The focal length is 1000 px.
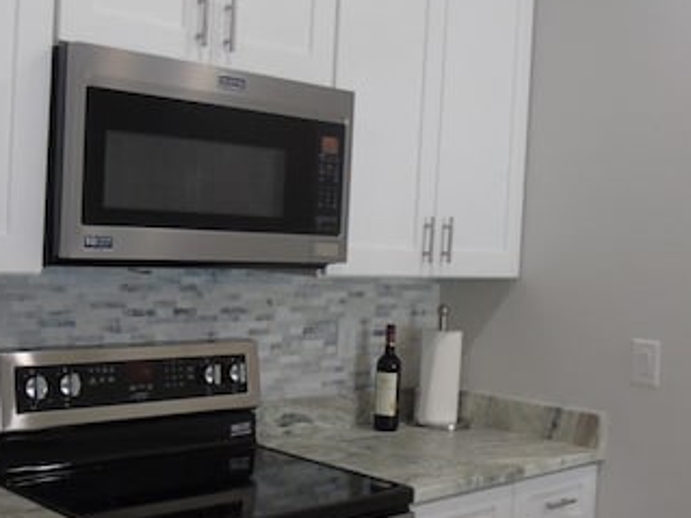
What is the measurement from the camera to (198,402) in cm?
237

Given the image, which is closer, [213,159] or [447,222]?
[213,159]

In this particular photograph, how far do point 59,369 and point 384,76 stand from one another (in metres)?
1.07

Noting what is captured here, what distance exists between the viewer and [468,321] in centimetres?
310

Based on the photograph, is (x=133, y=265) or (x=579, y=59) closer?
(x=133, y=265)

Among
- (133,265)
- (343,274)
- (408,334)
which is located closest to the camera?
(133,265)

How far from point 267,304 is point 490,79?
2.93 ft

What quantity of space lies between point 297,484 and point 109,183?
76 cm

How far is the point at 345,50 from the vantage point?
2410mm

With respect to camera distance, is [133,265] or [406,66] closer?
[133,265]

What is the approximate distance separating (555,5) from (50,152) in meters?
1.64

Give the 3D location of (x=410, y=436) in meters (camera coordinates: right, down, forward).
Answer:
(0.18, 0.49, 2.75)

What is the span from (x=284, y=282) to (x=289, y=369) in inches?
9.5

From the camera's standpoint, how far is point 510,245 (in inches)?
115

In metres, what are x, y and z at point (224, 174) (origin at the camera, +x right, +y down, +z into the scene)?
(-0.26, -0.18, 2.13)

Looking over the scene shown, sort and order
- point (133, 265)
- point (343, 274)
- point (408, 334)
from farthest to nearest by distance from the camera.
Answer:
1. point (408, 334)
2. point (343, 274)
3. point (133, 265)

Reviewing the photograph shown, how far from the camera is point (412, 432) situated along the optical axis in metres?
2.80

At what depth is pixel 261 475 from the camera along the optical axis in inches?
87.2

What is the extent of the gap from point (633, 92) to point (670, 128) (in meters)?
0.15

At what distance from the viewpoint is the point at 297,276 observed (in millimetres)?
2749

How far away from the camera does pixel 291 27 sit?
228 centimetres

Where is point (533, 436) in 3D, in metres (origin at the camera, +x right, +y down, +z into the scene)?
(0.54, 0.51, 2.87)

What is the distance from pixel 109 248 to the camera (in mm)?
1922
